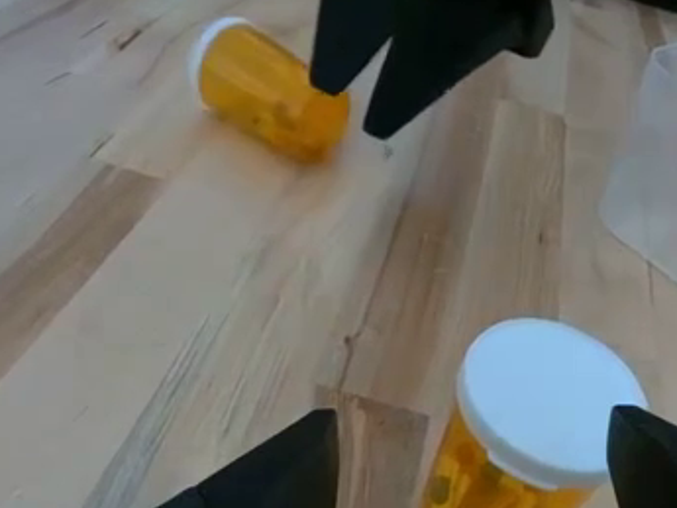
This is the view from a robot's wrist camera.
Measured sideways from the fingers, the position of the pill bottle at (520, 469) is 0.012 m to the right.
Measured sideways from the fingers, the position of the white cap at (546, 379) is 0.020 m to the right.
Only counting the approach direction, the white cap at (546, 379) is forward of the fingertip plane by 0.045 m.
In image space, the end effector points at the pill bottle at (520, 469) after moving down.
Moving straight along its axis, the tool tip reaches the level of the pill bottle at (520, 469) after 0.027 m.
